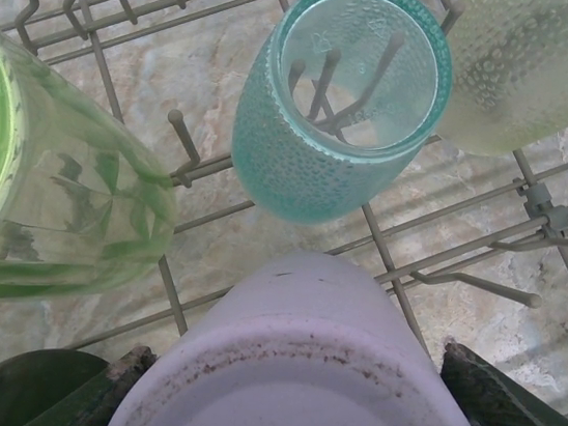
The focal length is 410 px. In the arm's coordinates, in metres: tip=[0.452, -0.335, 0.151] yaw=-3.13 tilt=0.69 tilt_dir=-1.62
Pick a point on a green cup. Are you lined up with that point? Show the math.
Green cup: at (55, 186)
Going straight down, the gripper lands at: (298, 368)
Error right in the image ≈ -0.054 m
Error up in the image ≈ 0.040 m
Image right, in the arm's axes = (cos(yaw), sin(yaw)) = (cos(-3.13), sin(-3.13)) = (-1.000, -0.012)
Image up, in the arm's axes = (-sin(yaw), cos(yaw)) = (0.012, -1.000)
Move = error right × image right + error up × image up = -0.054 × (-1.000, -0.012) + 0.040 × (0.012, -1.000) = (0.054, -0.039) m
New position = tip + move = (0.452, -0.335) + (0.054, -0.039) = (0.506, -0.374) m
Distance to move = √(0.054² + (-0.039)²) = 0.067 m
Lined up (within 0.02 m)? 0.067 ≥ 0.02, so no
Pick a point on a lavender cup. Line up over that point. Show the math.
Lavender cup: at (294, 373)
Going straight down, the gripper lands at: (298, 368)
Error right in the image ≈ -0.002 m
Error up in the image ≈ 0.002 m
Image right, in the arm's axes = (cos(yaw), sin(yaw)) = (cos(-3.13), sin(-3.13)) = (-1.000, -0.012)
Image up, in the arm's axes = (-sin(yaw), cos(yaw)) = (0.012, -1.000)
Move = error right × image right + error up × image up = -0.002 × (-1.000, -0.012) + 0.002 × (0.012, -1.000) = (0.002, -0.002) m
New position = tip + move = (0.452, -0.335) + (0.002, -0.002) = (0.454, -0.337) m
Distance to move = √(0.002² + (-0.002)²) = 0.003 m
Lined up before the move (within 0.02 m)? 0.003 < 0.02, so yes
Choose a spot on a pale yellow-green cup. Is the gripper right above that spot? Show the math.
Pale yellow-green cup: at (534, 61)
Going straight down, the gripper lands at: (298, 368)
Error right in the image ≈ 0.085 m
Error up in the image ≈ 0.098 m
Image right, in the arm's axes = (cos(yaw), sin(yaw)) = (cos(-3.13), sin(-3.13)) = (-1.000, -0.012)
Image up, in the arm's axes = (-sin(yaw), cos(yaw)) = (0.012, -1.000)
Move = error right × image right + error up × image up = 0.085 × (-1.000, -0.012) + 0.098 × (0.012, -1.000) = (-0.084, -0.099) m
New position = tip + move = (0.452, -0.335) + (-0.084, -0.099) = (0.368, -0.434) m
Distance to move = √((-0.084)² + (-0.099)²) = 0.130 m
Lined up (within 0.02 m)? 0.130 ≥ 0.02, so no
